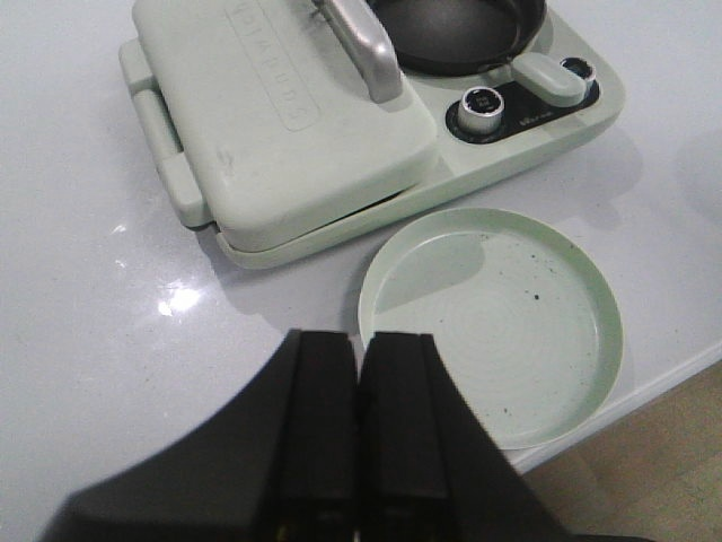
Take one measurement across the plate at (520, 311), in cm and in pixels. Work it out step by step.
Real span ≈ 18.3 cm
Opposite edges: (394, 236), (605, 397)
Span in pixels = √((605 − 394)² + (397 − 236)²) = 265 px
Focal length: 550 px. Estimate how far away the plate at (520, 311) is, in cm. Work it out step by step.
Depth = focal length × real span ÷ span in pixels = 550 × 18.3 ÷ 265 = 38.0 cm
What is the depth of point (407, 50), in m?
0.487
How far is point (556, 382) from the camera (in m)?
0.383
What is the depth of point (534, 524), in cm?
6.6
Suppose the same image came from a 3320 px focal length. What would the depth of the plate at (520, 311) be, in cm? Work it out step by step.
Depth = focal length × real span ÷ span in pixels = 3320 × 18.3 ÷ 265 = 229.3 cm
